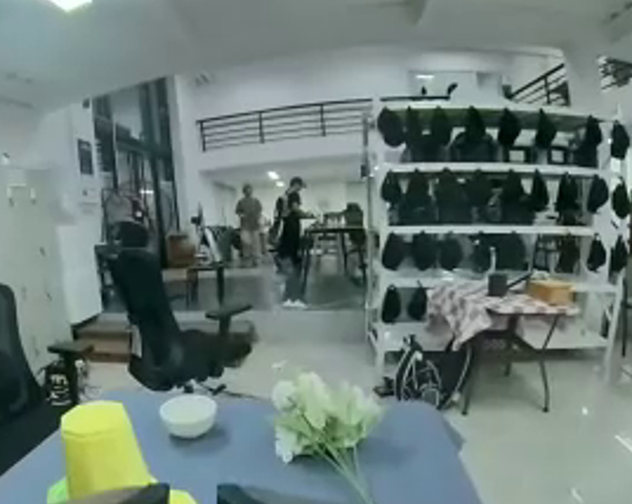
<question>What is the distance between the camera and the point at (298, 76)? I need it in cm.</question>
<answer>I'd estimate 506.4 centimetres.</answer>
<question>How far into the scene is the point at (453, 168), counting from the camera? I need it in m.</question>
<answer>Somewhere near 2.512 metres.</answer>
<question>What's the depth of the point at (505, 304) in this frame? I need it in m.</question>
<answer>Close to 1.904 metres.</answer>
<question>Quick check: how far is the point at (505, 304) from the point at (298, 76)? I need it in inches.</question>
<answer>171.3 inches or so.</answer>
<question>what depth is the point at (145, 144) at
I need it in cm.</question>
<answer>499.8 centimetres, roughly.</answer>
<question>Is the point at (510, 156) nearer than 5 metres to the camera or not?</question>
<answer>yes</answer>
